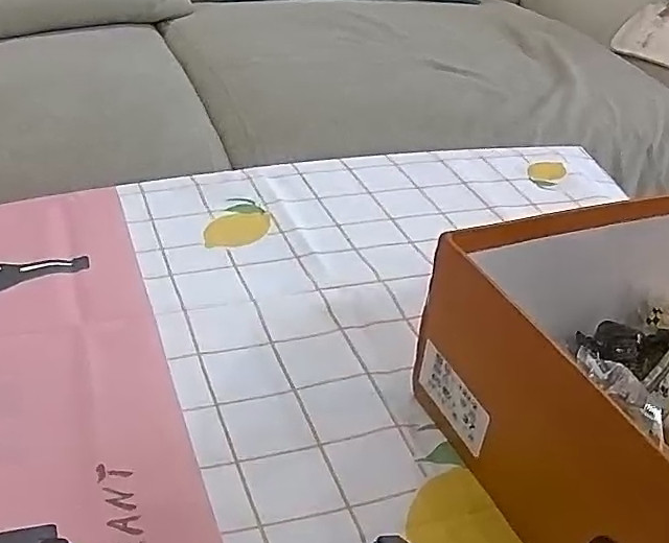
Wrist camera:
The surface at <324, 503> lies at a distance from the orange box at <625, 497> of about 0.163 meters.
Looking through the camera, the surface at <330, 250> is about 0.613 meters away.
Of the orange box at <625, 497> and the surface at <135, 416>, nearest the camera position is the orange box at <625, 497>.
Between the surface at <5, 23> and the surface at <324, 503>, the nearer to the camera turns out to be the surface at <324, 503>.
